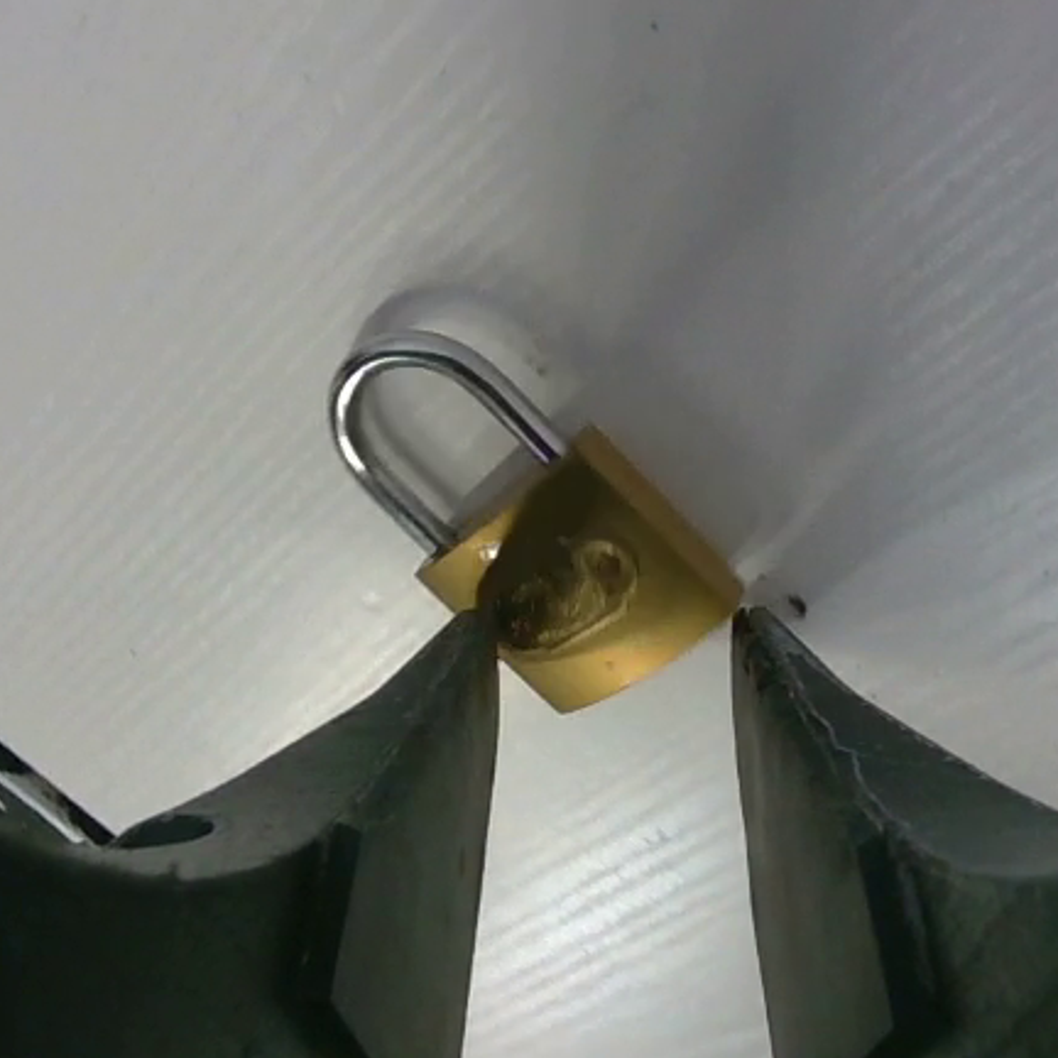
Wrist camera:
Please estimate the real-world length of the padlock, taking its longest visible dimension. approx. 6.1 centimeters
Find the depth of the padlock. approx. 14.6 centimeters
